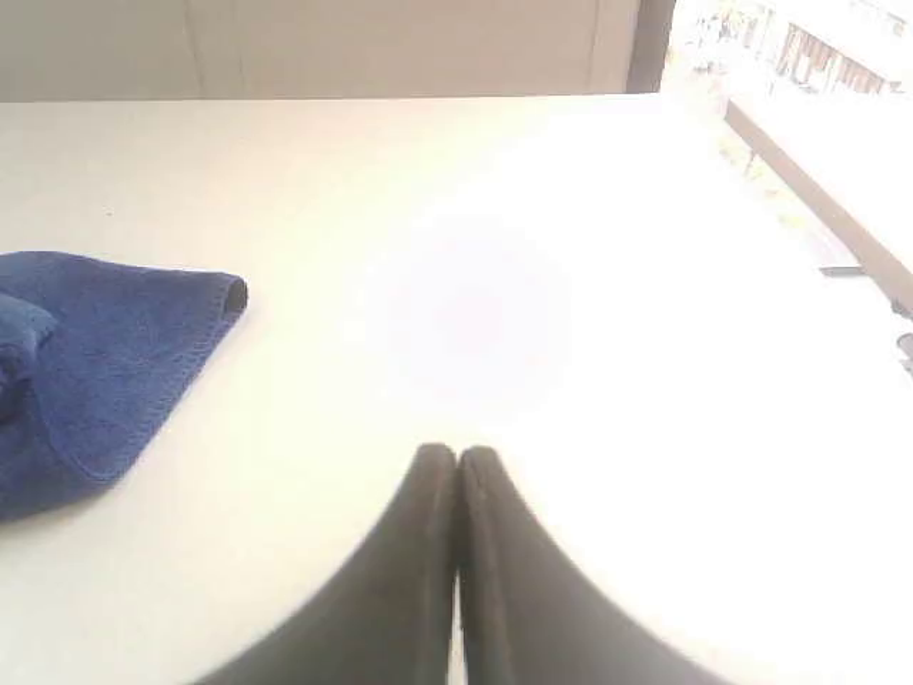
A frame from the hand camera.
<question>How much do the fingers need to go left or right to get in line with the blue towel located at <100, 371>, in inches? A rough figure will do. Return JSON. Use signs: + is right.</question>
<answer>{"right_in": -7}</answer>
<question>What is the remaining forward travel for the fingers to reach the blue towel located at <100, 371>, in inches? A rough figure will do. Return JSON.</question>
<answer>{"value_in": 9}</answer>
